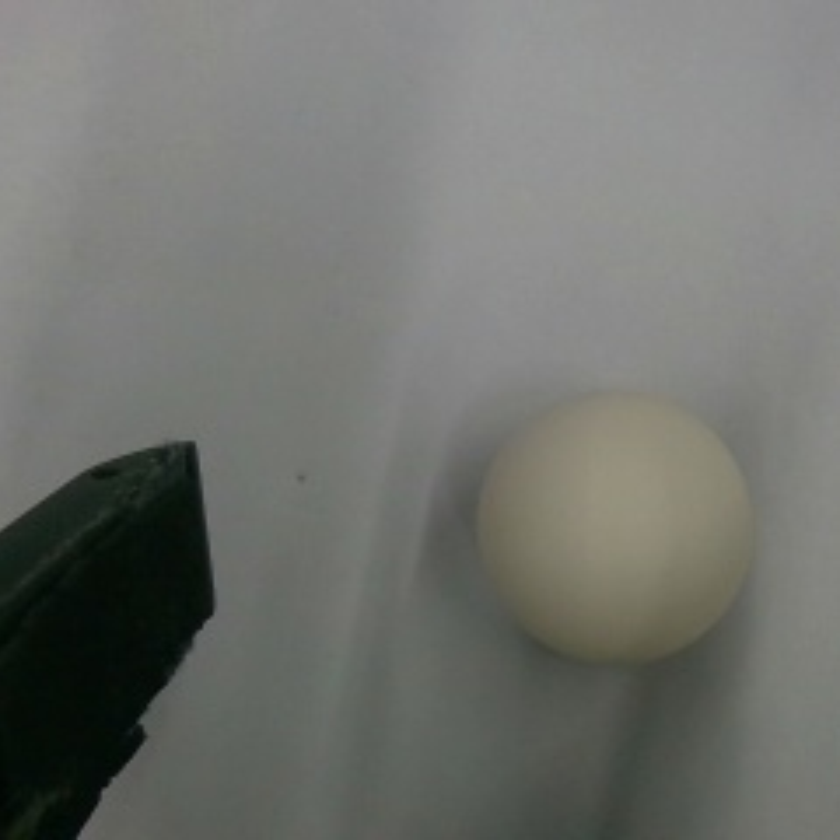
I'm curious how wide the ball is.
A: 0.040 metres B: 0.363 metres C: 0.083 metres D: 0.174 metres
A: 0.040 metres
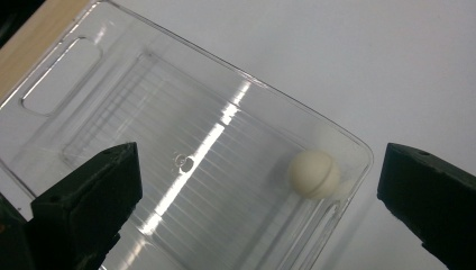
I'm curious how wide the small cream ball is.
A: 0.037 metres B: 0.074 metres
A: 0.037 metres
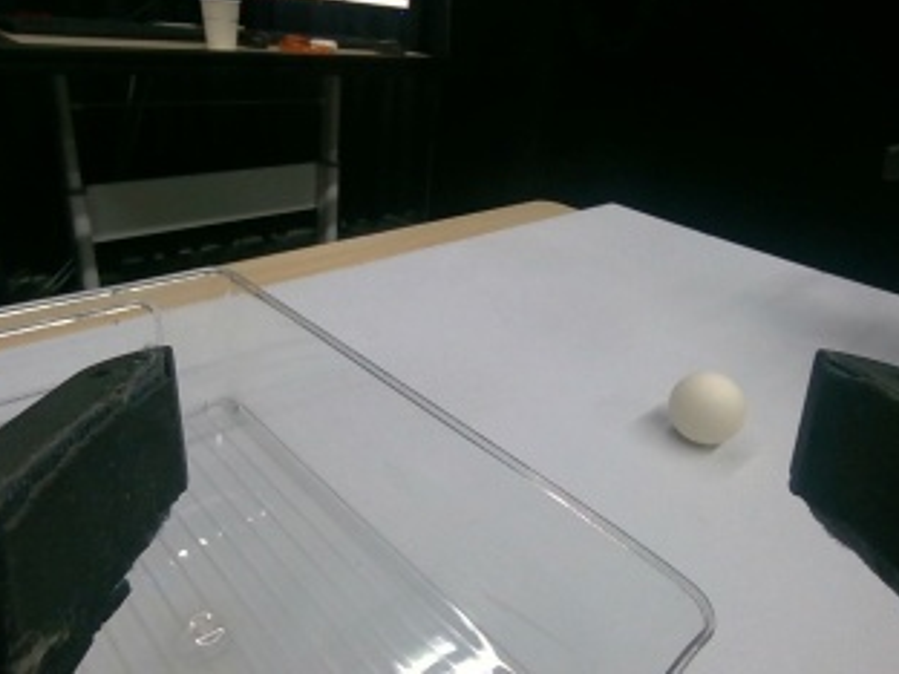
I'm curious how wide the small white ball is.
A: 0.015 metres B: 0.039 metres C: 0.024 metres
B: 0.039 metres
